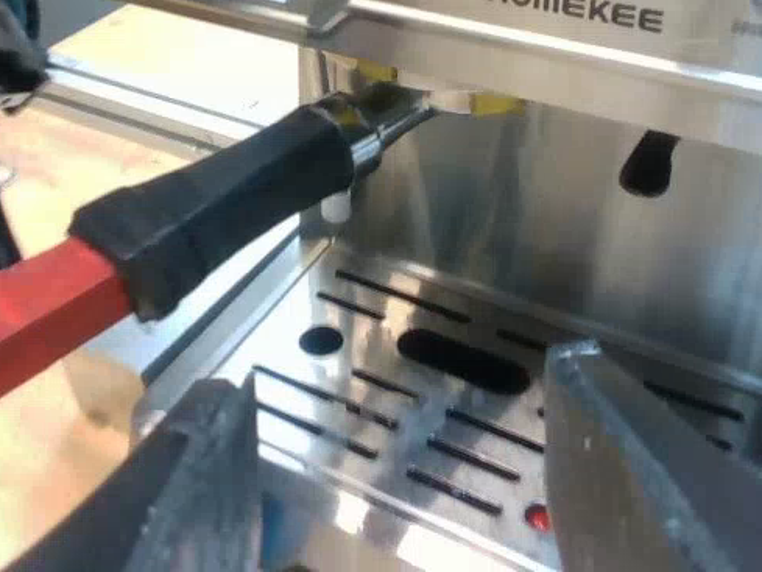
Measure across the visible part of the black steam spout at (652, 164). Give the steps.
Real size ≈ 1.2 cm
Edge pixels: (628, 158), (670, 169)
Size in pixels = √((670 - 628)² + (169 - 158)²) = 43 px
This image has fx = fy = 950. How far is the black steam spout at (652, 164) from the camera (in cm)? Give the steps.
Depth = focal length × real size / size in pixels = 950 × 1.2 / 43 = 26.5 cm
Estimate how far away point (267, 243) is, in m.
0.445
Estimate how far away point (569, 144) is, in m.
0.348
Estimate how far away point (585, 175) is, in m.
0.352
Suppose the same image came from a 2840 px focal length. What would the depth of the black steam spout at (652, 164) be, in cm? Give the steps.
Depth = focal length × real size / size in pixels = 2840 × 1.2 / 43 = 79.3 cm
